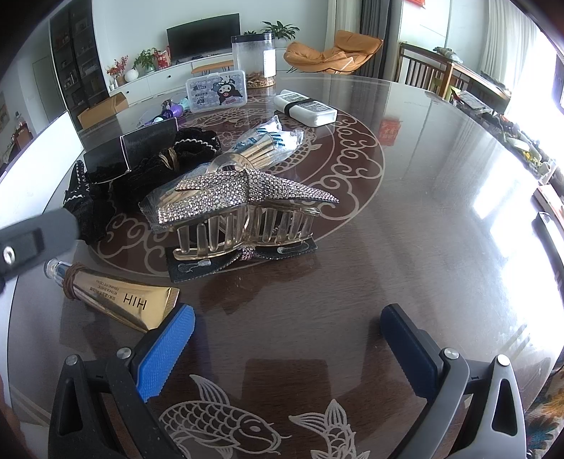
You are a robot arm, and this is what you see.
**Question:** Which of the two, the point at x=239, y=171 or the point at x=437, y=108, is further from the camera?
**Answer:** point at x=437, y=108

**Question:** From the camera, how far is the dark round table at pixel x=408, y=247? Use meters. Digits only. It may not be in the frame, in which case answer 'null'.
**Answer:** 0.139

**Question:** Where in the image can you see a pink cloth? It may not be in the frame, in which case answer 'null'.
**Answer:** null

